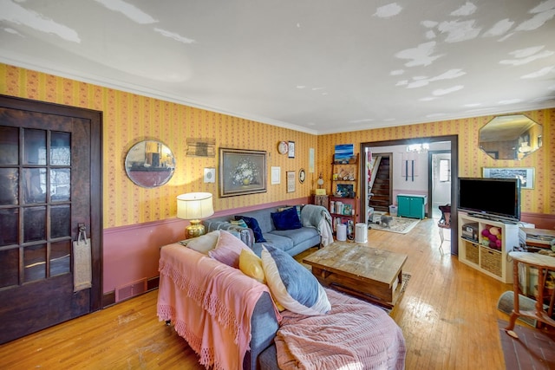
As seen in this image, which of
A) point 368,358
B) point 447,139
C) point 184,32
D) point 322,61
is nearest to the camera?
point 368,358

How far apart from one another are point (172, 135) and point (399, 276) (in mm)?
3579

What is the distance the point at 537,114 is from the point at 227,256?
5.00m

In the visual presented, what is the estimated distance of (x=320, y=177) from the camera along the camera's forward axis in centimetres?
590

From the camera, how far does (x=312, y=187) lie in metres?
5.91

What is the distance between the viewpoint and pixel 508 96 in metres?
3.17

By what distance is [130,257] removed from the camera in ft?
9.09

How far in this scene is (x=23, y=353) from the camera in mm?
1948

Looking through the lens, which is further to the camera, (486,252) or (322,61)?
(486,252)

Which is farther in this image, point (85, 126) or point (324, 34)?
point (85, 126)

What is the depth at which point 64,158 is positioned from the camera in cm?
234

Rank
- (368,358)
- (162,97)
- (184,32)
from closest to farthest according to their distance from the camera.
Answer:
(368,358) → (184,32) → (162,97)

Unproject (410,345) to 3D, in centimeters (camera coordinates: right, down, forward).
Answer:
(117, 141, 203)

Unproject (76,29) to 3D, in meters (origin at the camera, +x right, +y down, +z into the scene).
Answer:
(-1.44, -1.12, 1.66)

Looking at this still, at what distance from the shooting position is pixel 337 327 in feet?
4.79

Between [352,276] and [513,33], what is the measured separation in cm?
243

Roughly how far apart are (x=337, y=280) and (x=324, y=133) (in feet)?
12.8

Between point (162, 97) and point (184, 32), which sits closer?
point (184, 32)

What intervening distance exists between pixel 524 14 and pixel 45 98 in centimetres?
391

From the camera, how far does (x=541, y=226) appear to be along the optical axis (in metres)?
3.56

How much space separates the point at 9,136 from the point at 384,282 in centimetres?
373

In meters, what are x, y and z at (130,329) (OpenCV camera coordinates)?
(-1.42, 1.40, 2.23)

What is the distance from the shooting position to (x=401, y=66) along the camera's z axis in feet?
7.32
